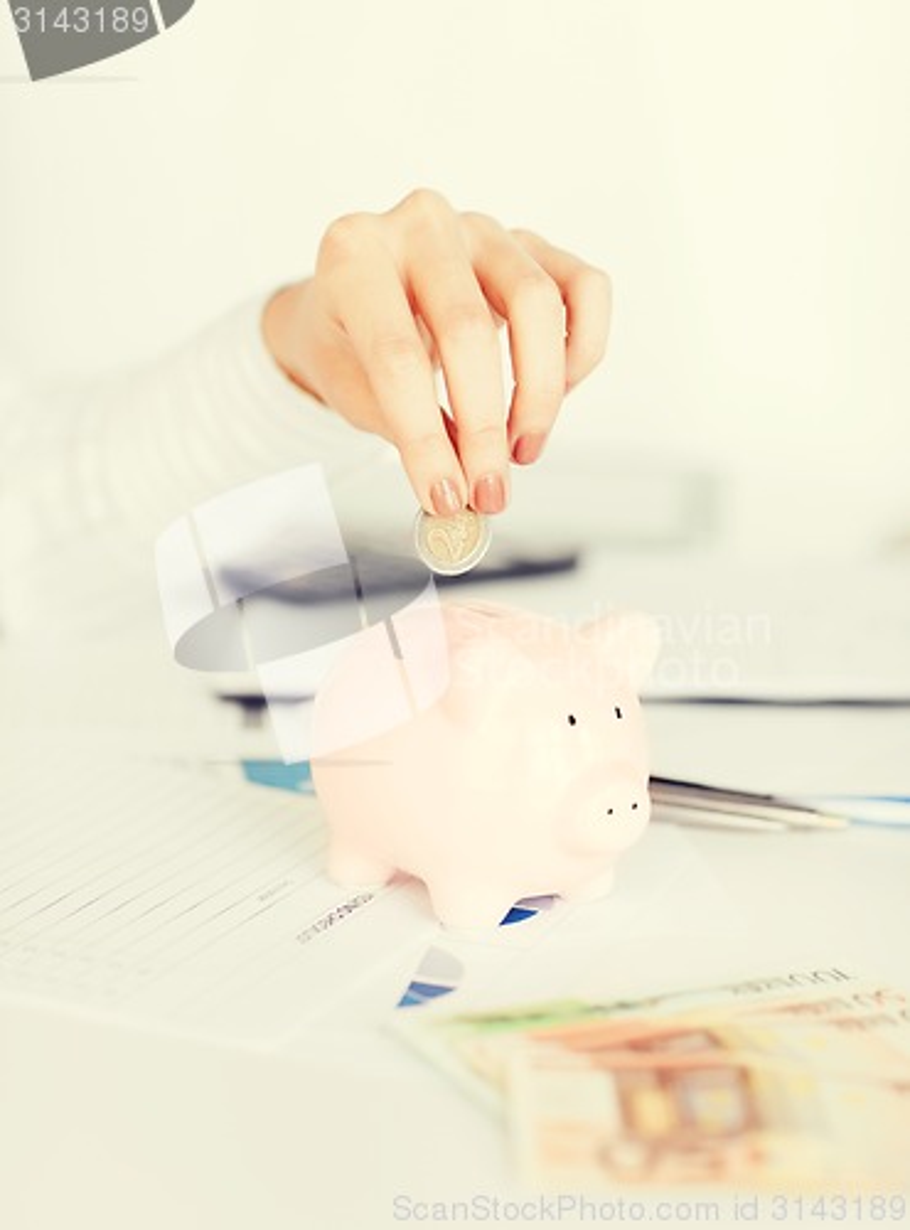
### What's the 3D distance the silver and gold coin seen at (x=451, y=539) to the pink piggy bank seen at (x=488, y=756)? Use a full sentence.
The real-world distance between the silver and gold coin seen at (x=451, y=539) and the pink piggy bank seen at (x=488, y=756) is approximately 7.9 cm.

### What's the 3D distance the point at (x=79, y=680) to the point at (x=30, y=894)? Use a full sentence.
The real-world distance between the point at (x=79, y=680) and the point at (x=30, y=894) is approximately 23.5 cm.

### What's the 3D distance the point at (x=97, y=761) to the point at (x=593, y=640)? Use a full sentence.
The real-world distance between the point at (x=97, y=761) and the point at (x=593, y=640) is approximately 24.2 cm.

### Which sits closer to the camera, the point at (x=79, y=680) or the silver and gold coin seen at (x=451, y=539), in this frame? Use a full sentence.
Depth-wise, of the point at (x=79, y=680) and the silver and gold coin seen at (x=451, y=539), the nearer is the silver and gold coin seen at (x=451, y=539).

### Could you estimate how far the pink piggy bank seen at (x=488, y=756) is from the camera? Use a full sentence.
The distance from the camera to the pink piggy bank seen at (x=488, y=756) comes out to 78.4 cm.

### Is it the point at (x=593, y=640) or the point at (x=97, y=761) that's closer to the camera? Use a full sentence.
Of the point at (x=593, y=640) and the point at (x=97, y=761), the lower depth value goes to the point at (x=593, y=640).

